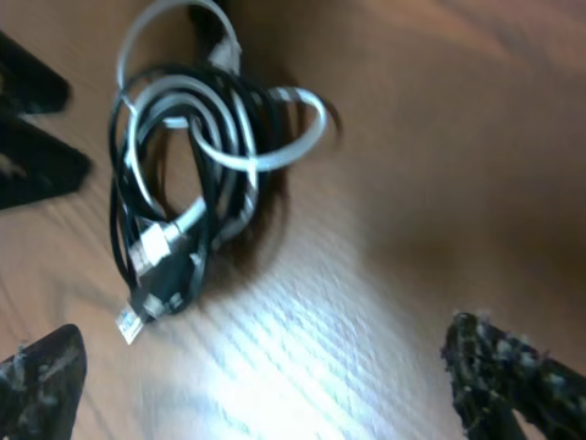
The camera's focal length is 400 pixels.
**Between the spot at pixel 117,306 and the spot at pixel 5,77, which is nearer the lens?**
the spot at pixel 5,77

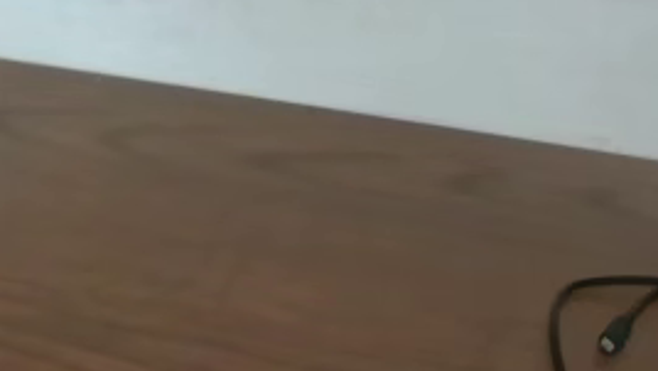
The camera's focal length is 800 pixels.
**Between the spot at pixel 300,337 and the spot at pixel 126,87, which is nearer the lens?**
the spot at pixel 300,337

